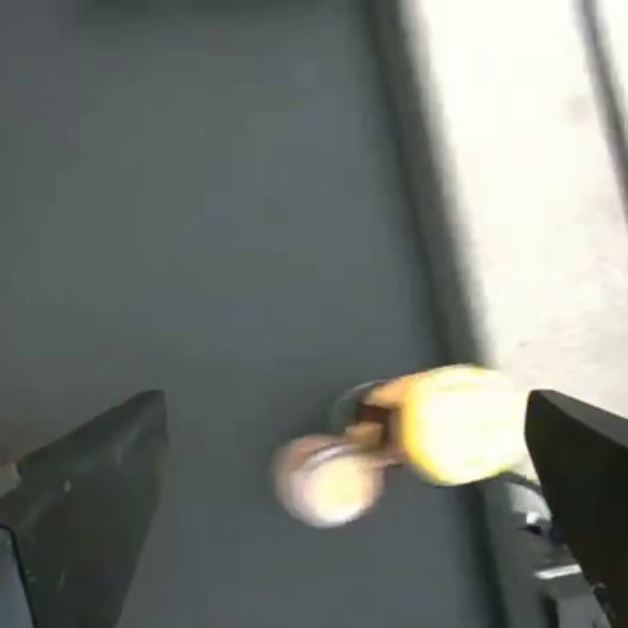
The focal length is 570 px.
**Question:** How do I reposition the tool tip sideways and up or down so it's aimed at the yellow-lidded jar at pixel (456, 424)?
**Answer:** 6.1 centimeters to the right, 7.5 centimeters down

